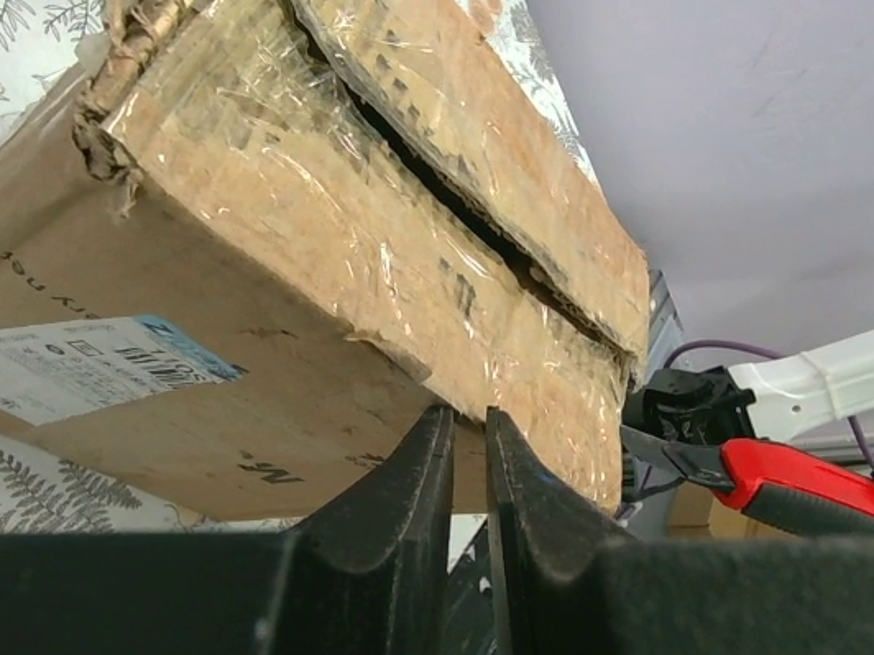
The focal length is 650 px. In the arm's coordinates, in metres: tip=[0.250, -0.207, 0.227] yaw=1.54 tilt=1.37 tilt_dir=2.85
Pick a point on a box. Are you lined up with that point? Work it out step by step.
Box: at (283, 225)
Going straight down, the gripper lands at: (330, 446)
Gap right in the image ≈ -0.057 m
Gap up in the image ≈ 0.023 m
Image right, in the arm's axes = (cos(yaw), sin(yaw)) = (cos(1.54), sin(1.54)) = (0.031, 1.000)
Image up, in the arm's axes = (-sin(yaw), cos(yaw)) = (-1.000, 0.031)
Move = gap right × image right + gap up × image up = -0.057 × (0.031, 1.000) + 0.023 × (-1.000, 0.031) = (-0.025, -0.056) m
Goal = tip + move = (0.250, -0.207) + (-0.025, -0.056) = (0.225, -0.263) m
Distance to move = √((-0.025)² + (-0.056)²) = 0.061 m
Lined up (within 0.02 m)? 0.061 ≥ 0.02, so no
